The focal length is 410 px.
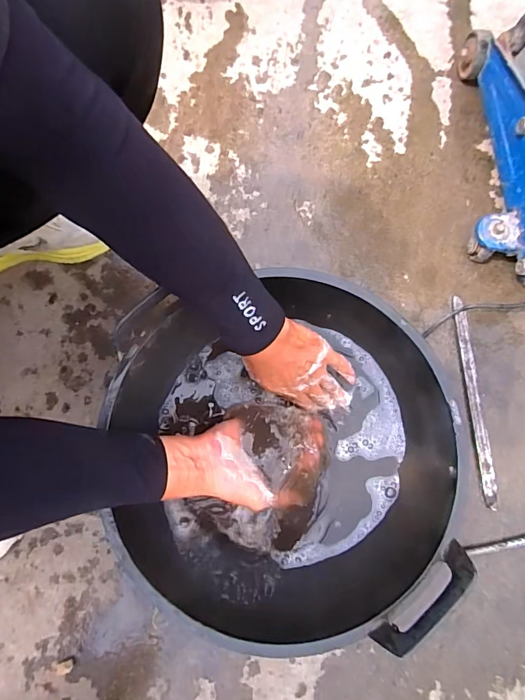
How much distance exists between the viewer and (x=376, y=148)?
2.116 feet

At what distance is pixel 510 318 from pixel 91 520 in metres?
0.636

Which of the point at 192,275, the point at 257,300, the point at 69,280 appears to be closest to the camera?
the point at 192,275

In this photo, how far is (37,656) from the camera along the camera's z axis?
49.5cm

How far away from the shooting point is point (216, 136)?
0.636 metres

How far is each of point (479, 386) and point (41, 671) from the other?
0.661 m

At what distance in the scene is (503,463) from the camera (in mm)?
556

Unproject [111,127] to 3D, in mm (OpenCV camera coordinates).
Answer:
(-85, -125, 233)

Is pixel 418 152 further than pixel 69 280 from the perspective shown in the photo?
Yes

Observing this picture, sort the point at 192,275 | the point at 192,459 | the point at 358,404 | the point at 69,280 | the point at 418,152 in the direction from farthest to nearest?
the point at 418,152, the point at 69,280, the point at 358,404, the point at 192,459, the point at 192,275

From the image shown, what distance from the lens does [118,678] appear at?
1.617 ft

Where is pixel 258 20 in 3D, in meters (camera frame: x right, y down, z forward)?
(-0.006, -0.543, 0.680)

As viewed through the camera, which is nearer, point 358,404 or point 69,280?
point 358,404

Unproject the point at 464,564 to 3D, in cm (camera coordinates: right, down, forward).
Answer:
(18.8, 19.9, 38.3)

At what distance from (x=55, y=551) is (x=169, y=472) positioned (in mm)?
255

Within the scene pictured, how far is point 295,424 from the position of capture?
45.3 centimetres

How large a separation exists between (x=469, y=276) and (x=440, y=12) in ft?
1.541

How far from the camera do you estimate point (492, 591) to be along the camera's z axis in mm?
520

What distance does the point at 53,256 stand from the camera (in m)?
0.575

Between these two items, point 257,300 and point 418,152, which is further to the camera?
point 418,152

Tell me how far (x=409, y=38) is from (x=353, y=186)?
0.976ft

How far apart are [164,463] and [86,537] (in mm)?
225

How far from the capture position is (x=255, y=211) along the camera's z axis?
24.19 inches
